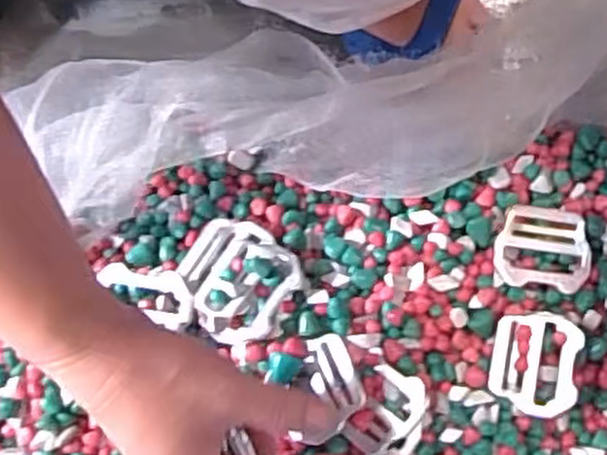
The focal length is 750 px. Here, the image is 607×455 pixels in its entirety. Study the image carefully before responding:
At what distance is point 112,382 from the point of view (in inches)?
11.97

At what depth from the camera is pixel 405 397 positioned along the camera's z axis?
39.7cm

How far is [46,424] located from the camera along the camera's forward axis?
0.437 m

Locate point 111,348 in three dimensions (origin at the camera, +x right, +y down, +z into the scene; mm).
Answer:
(-74, 48, 305)

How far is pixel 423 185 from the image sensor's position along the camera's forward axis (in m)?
0.434

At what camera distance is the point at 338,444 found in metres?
0.405

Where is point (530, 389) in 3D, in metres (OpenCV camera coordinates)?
(0.125, 0.089, 0.396)

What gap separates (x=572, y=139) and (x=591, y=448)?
0.187m

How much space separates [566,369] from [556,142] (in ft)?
0.470

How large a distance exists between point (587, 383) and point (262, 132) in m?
0.231

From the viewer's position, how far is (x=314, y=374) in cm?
41.2

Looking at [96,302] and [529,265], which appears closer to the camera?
[96,302]

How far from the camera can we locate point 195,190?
1.563 feet

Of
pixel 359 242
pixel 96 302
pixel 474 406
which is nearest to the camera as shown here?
pixel 96 302

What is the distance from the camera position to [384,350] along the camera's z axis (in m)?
0.409

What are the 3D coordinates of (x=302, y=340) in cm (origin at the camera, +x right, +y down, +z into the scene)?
(0.0, 6.3, 41.9)

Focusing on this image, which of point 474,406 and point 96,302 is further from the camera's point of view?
point 474,406

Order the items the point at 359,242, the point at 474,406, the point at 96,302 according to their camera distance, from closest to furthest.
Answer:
the point at 96,302 < the point at 474,406 < the point at 359,242

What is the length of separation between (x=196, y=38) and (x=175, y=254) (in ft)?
0.527

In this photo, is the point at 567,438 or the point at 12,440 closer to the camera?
the point at 567,438

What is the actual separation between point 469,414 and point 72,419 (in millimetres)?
223

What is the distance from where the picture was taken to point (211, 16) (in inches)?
20.88
